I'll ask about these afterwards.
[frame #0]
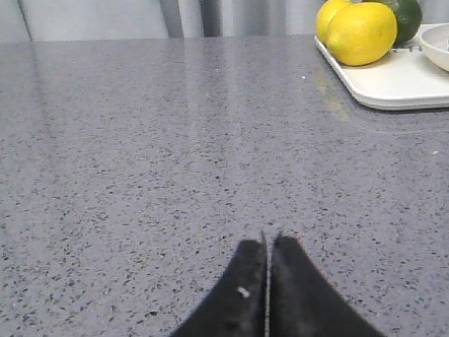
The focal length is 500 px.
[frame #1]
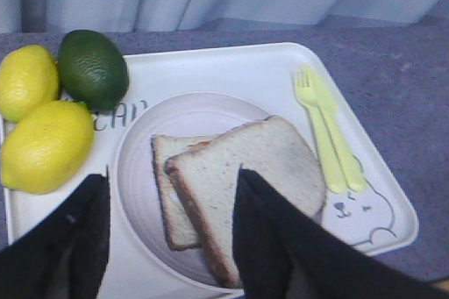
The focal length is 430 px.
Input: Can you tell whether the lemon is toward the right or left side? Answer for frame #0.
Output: Right
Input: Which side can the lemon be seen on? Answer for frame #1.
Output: Left
